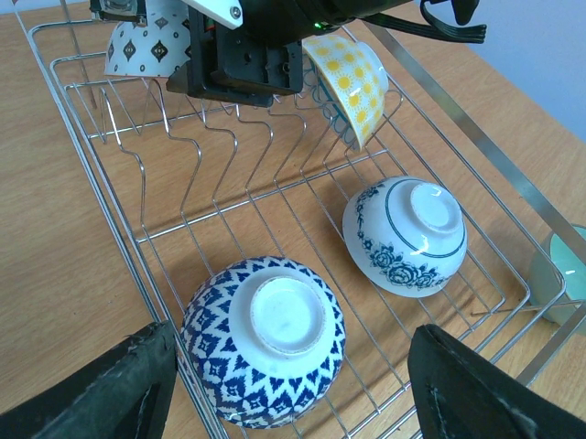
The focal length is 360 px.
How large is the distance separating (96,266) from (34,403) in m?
0.248

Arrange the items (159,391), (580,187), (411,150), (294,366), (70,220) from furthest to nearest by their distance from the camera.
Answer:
1. (580,187)
2. (411,150)
3. (70,220)
4. (294,366)
5. (159,391)

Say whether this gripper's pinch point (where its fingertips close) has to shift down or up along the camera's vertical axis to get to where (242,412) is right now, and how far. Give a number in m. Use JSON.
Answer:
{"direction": "down", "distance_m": 0.081}

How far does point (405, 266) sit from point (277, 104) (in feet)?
0.803

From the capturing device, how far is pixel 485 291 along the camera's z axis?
0.373 meters

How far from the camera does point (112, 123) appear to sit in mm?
346

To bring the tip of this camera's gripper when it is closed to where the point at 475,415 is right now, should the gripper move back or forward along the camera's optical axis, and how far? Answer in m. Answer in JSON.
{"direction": "back", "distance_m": 0.033}

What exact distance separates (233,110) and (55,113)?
0.171 m

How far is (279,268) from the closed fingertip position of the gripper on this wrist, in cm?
14.0

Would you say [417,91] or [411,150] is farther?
[417,91]

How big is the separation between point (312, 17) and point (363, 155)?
26.4cm

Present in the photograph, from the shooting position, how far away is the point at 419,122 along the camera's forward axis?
48.8cm

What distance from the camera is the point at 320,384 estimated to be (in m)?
0.217

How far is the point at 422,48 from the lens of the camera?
59.3cm

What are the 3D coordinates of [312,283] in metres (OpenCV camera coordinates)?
(0.015, 0.044, 0.236)

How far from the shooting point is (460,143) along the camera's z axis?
1.610ft

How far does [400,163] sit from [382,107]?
0.125 meters

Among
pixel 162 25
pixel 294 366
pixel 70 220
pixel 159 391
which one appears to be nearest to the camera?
pixel 159 391

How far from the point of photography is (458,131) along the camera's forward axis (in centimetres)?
50.4

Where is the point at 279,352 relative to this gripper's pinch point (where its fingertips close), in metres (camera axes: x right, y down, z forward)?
(-0.006, 0.041, 0.102)

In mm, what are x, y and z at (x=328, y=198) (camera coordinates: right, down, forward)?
(40, -19, 374)

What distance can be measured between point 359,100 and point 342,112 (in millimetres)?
18

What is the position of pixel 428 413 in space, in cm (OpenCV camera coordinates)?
(3.2, 4.6, 8.2)

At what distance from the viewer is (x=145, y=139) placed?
348 mm

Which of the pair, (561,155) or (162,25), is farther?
(561,155)

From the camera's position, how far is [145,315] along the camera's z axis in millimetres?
269

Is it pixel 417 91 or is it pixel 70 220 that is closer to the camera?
pixel 70 220
